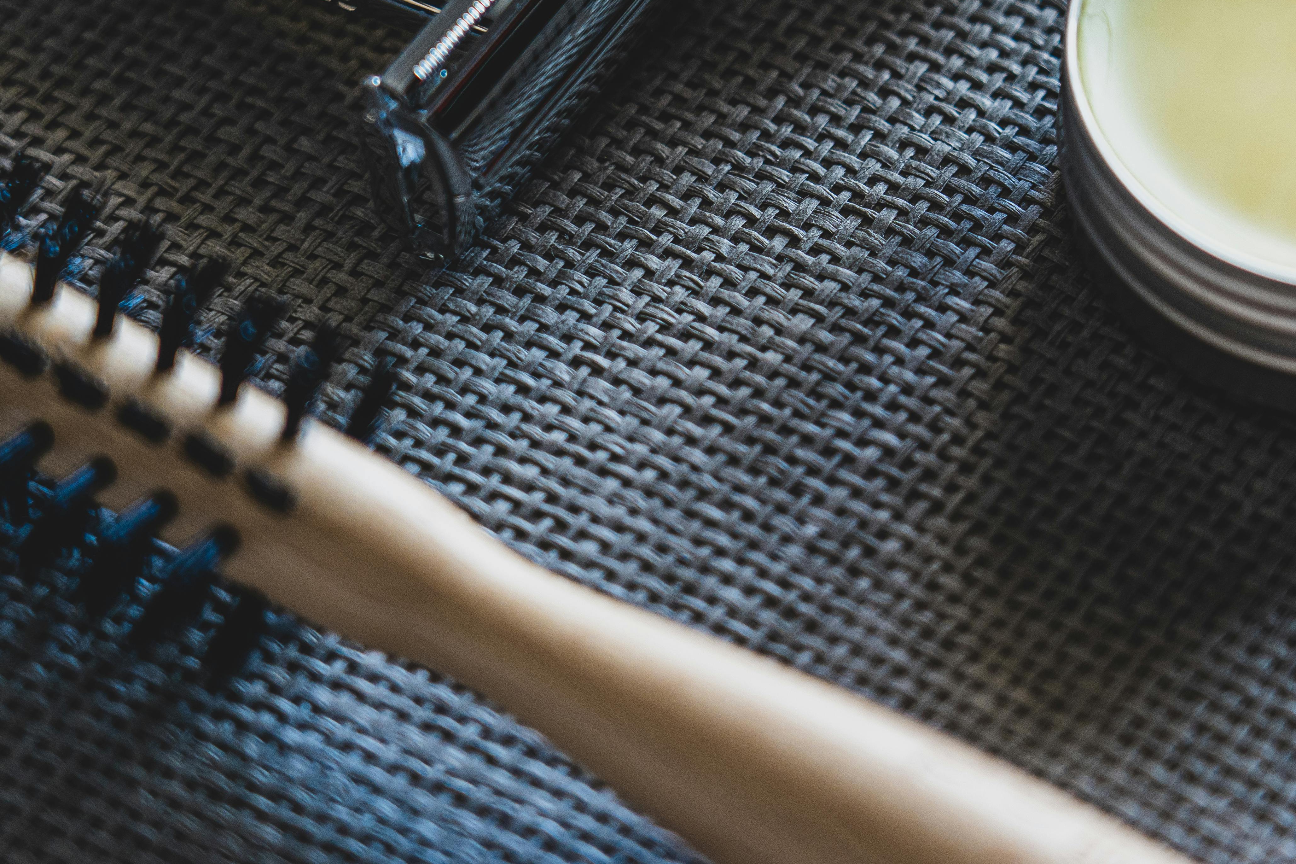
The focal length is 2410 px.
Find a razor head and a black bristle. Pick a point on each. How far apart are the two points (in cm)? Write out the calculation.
Razor head: pixel (531, 34), depth ≈ 20.3 cm
Black bristle: pixel (185, 585), depth ≈ 18.8 cm
Gap in the image plane ≈ 5.1 cm
Depth gap = 20.3 − 18.8 = 1.5 cm
Straight-line distance = √(gap in the image plane² + depth gap²) = √(5.1² + 1.5²) = 5.3 cm
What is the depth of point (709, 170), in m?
0.218
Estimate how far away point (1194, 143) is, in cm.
19.7
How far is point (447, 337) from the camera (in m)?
0.209
